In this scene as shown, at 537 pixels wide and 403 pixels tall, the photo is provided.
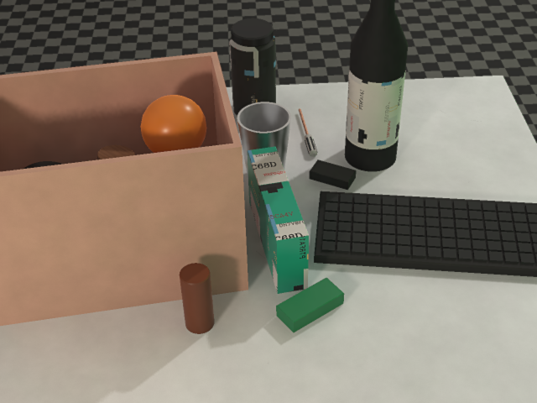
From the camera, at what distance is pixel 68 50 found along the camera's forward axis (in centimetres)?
295.0

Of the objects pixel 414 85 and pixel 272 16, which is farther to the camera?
pixel 272 16

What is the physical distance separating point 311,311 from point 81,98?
385 millimetres

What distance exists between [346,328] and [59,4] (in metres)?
2.582

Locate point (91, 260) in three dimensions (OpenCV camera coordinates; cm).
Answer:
(-20.1, 6.7, 94.7)

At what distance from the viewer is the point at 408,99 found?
1337 millimetres

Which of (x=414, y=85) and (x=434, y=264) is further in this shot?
(x=414, y=85)

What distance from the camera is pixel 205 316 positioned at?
955 mm

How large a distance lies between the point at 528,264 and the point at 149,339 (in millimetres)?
472

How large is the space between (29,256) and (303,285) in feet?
1.064

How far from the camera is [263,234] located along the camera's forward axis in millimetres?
1055

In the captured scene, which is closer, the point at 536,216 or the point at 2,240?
the point at 2,240

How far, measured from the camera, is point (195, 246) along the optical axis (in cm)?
96.2

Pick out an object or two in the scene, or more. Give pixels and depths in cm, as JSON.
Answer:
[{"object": "keyboard", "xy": [427, 233], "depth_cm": 107.1}, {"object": "box", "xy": [278, 220], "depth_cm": 98.4}]

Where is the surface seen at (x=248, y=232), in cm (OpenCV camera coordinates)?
(-2.6, 4.2, 110.3)

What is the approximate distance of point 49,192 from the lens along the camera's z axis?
87.5cm

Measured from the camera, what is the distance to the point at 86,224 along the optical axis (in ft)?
2.990

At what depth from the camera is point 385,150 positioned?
1.177 metres
